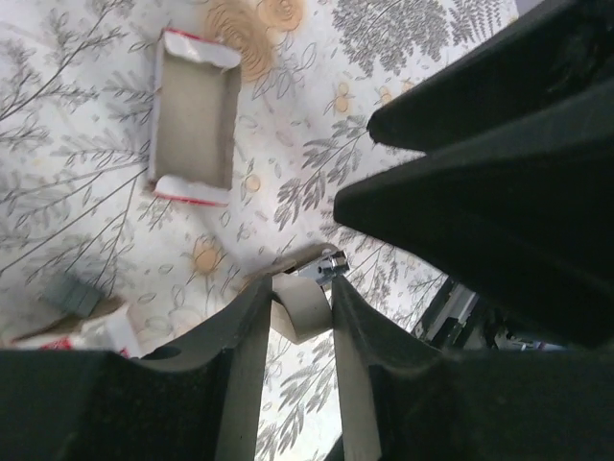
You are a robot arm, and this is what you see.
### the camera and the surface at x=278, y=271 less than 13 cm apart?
no

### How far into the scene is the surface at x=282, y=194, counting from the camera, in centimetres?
21.8 cm

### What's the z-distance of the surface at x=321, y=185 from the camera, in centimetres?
23.7 cm

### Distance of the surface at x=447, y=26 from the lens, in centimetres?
33.1 cm

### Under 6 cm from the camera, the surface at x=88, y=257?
no

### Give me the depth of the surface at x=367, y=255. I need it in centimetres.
26.3 cm

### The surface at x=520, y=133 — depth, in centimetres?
7.8 cm

